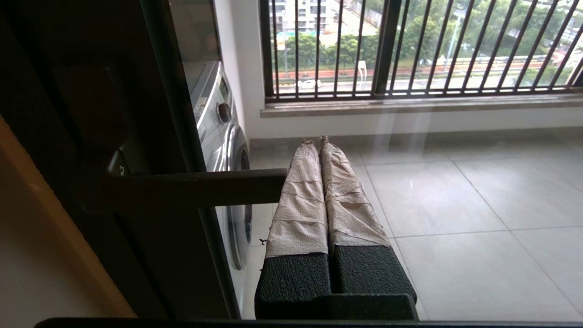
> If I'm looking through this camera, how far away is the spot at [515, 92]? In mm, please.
approx. 2172 mm
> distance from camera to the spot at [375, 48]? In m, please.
approx. 1.919 m
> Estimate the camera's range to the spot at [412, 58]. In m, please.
approx. 2.002 m
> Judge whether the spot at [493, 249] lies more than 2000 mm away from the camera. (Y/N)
N
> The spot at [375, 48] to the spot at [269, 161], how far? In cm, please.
approx. 102.4 cm
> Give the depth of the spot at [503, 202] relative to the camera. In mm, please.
approx. 1647 mm
